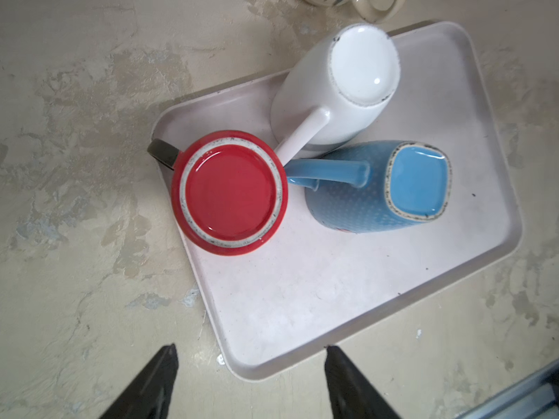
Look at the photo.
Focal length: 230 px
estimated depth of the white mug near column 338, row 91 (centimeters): 15.4
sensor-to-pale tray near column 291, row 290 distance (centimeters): 25.6
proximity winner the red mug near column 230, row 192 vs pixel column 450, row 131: red mug near column 230, row 192
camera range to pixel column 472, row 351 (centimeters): 32.5
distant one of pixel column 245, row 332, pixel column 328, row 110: pixel column 245, row 332
